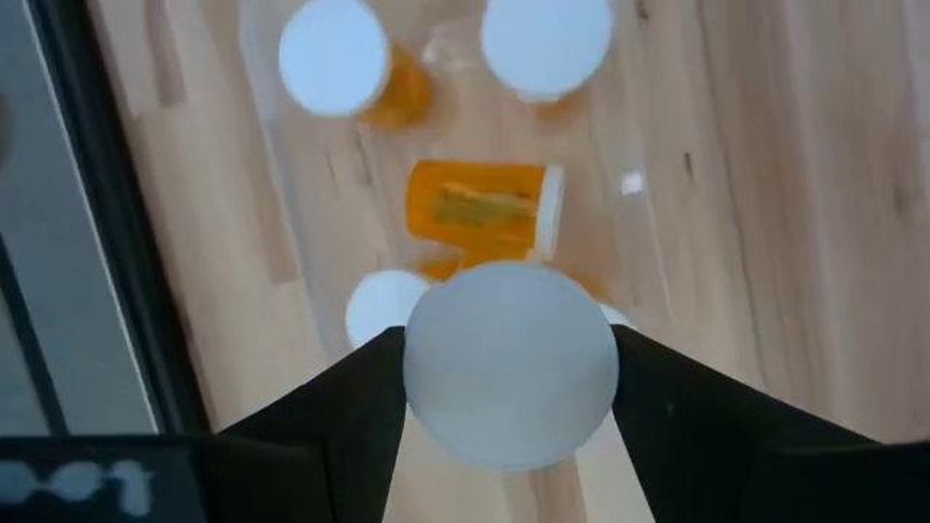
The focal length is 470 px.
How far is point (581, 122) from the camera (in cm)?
23.0
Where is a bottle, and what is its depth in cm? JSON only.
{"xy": [509, 362], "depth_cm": 9.9}
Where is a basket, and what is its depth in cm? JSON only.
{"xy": [640, 173], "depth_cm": 22.8}
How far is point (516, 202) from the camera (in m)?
0.201
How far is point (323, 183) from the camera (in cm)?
26.2
